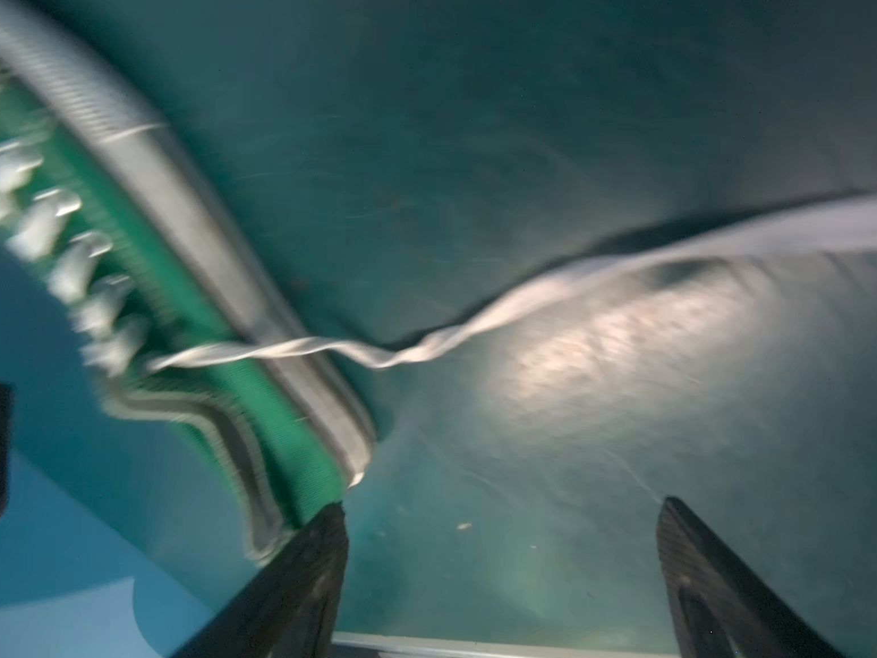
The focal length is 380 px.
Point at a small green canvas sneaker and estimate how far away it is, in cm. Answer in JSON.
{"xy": [77, 181], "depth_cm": 14.5}
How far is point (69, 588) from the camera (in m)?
0.525
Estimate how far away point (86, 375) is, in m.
0.306
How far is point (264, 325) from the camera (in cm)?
17.0
